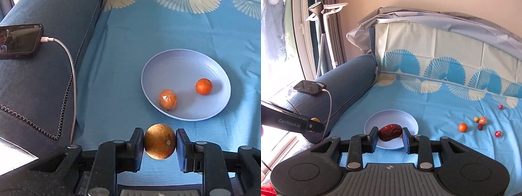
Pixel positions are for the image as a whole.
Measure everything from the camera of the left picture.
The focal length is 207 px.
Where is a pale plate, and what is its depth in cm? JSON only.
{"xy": [151, 67], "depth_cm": 46.2}
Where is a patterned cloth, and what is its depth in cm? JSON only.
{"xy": [222, 30], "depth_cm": 60.1}
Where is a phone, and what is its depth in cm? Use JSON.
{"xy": [4, 42], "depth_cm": 27.1}
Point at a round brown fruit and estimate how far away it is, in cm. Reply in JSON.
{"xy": [159, 145], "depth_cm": 13.1}
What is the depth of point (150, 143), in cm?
13.2
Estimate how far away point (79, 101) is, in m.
0.39
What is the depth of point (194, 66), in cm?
48.8
